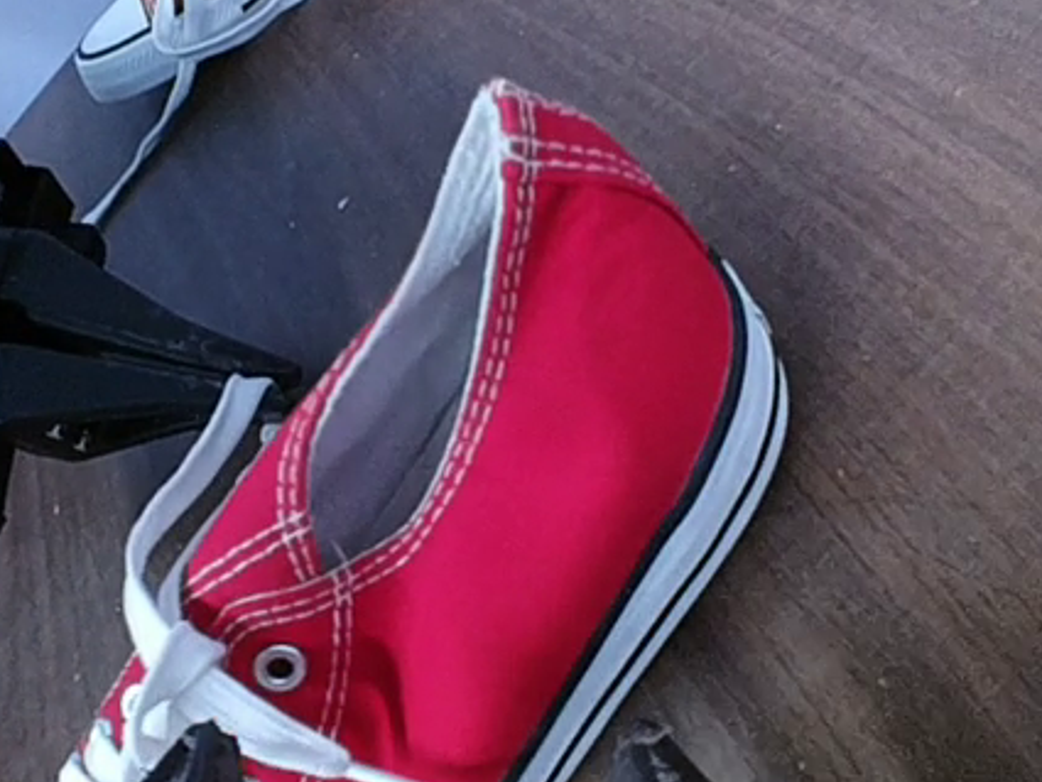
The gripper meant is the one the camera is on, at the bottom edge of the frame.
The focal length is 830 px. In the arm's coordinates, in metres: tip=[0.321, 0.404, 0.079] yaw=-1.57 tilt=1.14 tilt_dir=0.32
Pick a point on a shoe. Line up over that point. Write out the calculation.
Shoe: pixel (430, 592)
Where the gripper would land: (617, 779)
Gap right in the image ≈ -0.017 m
Gap up in the image ≈ 0.033 m
Image right, in the arm's axes = (cos(yaw), sin(yaw)) = (cos(-1.57), sin(-1.57)) = (0.001, -1.000)
Image up, in the arm's axes = (-sin(yaw), cos(yaw)) = (1.000, 0.001)
Move = gap right * image right + gap up * image up = -0.017 * (0.001, -1.000) + 0.033 * (1.000, 0.001) = (0.033, 0.017) m
New position = tip + move = (0.321, 0.404) + (0.033, 0.017) = (0.354, 0.421) m
Distance to move = sqrt(0.033^2 + 0.017^2) = 0.037 m
Lined up before moving (within 0.02 m)? 0.037 >= 0.02, so no
